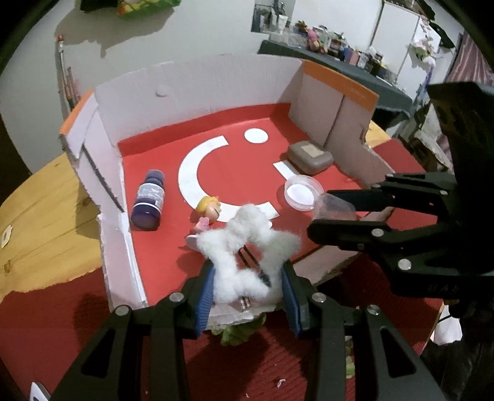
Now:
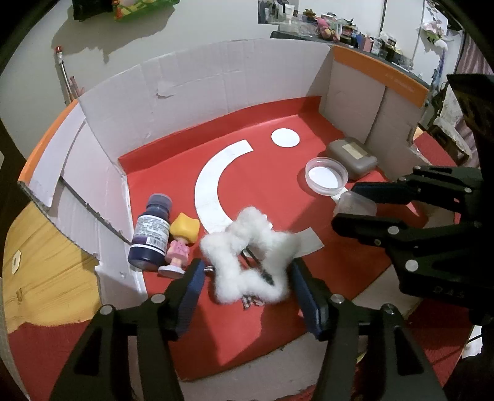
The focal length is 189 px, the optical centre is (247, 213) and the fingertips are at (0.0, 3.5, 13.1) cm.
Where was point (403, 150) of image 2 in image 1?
[357, 149]
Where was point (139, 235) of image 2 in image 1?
[142, 196]
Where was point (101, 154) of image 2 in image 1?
[105, 136]
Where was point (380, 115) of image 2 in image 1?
[338, 119]
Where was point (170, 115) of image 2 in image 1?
[164, 111]
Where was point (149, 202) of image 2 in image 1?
[148, 175]
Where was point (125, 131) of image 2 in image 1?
[126, 120]
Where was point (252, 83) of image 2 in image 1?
[232, 89]
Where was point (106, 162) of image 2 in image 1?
[108, 143]
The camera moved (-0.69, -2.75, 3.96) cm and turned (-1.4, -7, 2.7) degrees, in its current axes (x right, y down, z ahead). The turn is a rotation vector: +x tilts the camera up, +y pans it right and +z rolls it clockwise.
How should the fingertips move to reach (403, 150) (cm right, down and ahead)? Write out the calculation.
Same point in image 1: (357, 149)
Lens distortion: too large to triangulate
Depth ≈ 13.8 cm
Right of the camera ≈ 16.3 cm
Down from the camera ≈ -6.5 cm
Offset = (right, down, depth) − fingertips = (16.3, -6.5, 13.8) − (0.0, 3.5, 13.1) = (16.3, -10.0, 0.7) cm
Between the fingers? no
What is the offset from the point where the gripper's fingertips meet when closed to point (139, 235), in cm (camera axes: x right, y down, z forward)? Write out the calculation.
Same point in image 1: (142, 196)
Lens distortion: too large to triangulate
Depth ≈ 11.2 cm
Right of the camera ≈ -7.3 cm
Down from the camera ≈ 1.5 cm
Offset = (right, down, depth) − fingertips = (-7.3, 1.5, 11.2) − (0.0, 3.5, 13.1) = (-7.3, -2.0, -1.9) cm
Between the fingers? no
